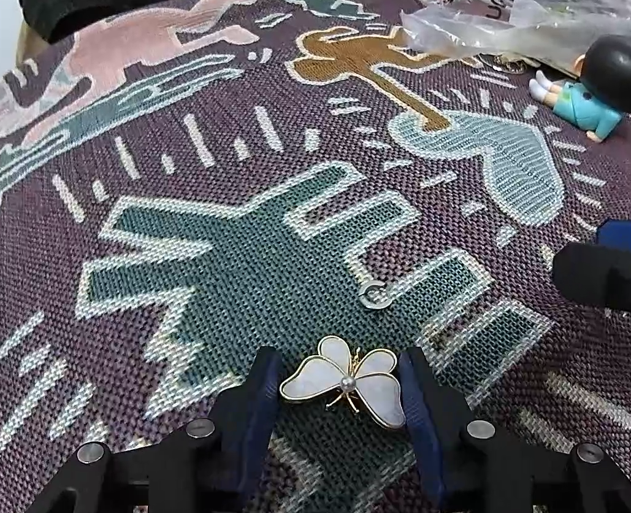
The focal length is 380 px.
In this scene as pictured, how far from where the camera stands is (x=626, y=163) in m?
0.205

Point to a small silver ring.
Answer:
(376, 293)

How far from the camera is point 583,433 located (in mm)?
105

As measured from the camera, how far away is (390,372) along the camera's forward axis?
0.122 m

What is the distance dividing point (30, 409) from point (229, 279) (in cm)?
10.4

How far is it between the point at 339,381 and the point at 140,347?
76 mm

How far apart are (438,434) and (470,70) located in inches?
11.90

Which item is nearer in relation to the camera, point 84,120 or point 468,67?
point 84,120

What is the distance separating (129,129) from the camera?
0.724 feet

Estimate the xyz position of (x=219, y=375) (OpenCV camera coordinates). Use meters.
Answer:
(-0.034, 0.041, 0.125)

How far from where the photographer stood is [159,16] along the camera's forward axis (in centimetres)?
30.6

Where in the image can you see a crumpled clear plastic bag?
(530, 11)

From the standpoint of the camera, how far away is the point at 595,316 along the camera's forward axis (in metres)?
0.133

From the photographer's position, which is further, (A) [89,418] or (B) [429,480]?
(A) [89,418]

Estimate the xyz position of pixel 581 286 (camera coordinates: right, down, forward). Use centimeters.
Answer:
(7.9, 0.9, 9.2)

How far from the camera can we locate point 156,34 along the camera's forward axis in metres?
0.309

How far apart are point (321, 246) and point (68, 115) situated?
24.5 centimetres

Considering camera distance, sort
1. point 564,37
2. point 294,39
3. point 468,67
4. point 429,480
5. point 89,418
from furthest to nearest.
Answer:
point 294,39 → point 468,67 → point 564,37 → point 89,418 → point 429,480

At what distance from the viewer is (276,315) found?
0.460 ft

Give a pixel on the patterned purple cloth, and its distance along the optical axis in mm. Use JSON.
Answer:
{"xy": [188, 175], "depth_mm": 189}
